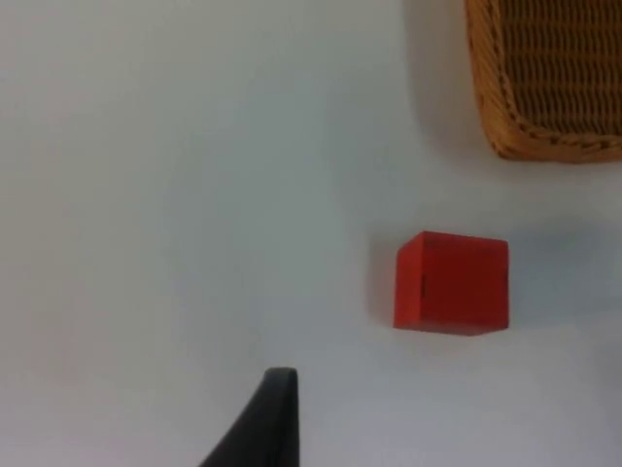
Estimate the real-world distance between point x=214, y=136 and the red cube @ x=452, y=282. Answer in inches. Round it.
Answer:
7 in
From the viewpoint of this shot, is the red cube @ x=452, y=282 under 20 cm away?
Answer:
No
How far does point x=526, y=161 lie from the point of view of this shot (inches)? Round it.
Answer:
15 in
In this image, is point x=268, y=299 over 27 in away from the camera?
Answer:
No
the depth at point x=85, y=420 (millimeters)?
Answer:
316 mm
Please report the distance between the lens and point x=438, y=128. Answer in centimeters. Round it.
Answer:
39 cm
